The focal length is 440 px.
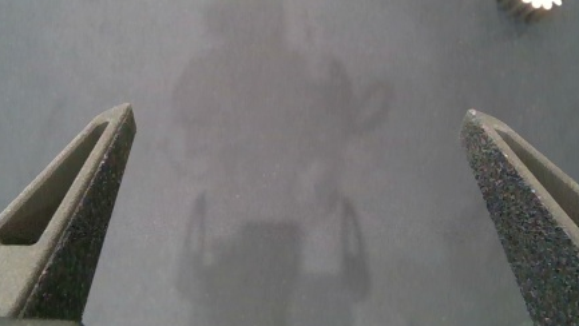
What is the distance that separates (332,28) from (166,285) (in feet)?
0.722

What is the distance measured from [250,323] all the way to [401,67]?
21.2 centimetres

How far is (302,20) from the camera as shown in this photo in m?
0.322

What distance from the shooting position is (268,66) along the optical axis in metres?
0.317

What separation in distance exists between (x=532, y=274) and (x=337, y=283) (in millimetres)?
219

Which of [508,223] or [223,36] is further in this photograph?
[223,36]

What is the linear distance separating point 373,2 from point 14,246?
31.0 cm

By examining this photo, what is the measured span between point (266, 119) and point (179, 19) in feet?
0.332

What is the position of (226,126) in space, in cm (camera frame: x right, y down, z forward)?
(-4.6, -2.7, 31.1)

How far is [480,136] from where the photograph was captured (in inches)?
4.63

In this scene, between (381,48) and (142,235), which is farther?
(381,48)

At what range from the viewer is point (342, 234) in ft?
1.016

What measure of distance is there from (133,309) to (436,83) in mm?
269

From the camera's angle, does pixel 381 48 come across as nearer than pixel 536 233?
No

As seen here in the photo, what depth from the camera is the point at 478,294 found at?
0.312m

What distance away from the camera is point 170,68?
31.2 cm

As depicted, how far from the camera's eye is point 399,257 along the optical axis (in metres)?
0.311

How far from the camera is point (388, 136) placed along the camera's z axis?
1.043 feet

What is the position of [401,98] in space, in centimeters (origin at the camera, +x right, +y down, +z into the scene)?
(8.2, -4.8, 32.1)

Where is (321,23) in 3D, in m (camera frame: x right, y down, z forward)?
(0.024, -0.106, 0.323)

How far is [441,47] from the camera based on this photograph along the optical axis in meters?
0.327
